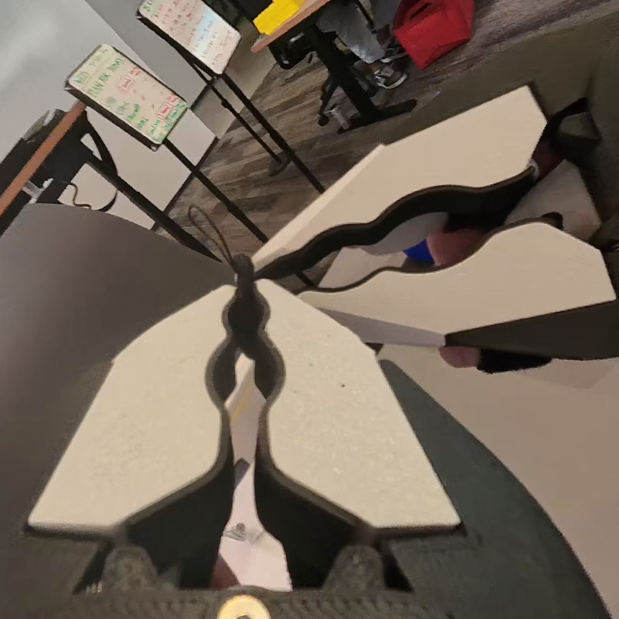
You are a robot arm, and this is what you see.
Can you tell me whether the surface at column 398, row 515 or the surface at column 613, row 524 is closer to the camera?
surface at column 398, row 515

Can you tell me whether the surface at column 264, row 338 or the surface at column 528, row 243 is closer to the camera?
surface at column 264, row 338

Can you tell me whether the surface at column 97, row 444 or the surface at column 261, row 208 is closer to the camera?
surface at column 97, row 444

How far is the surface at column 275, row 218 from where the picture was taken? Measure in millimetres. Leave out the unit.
2775

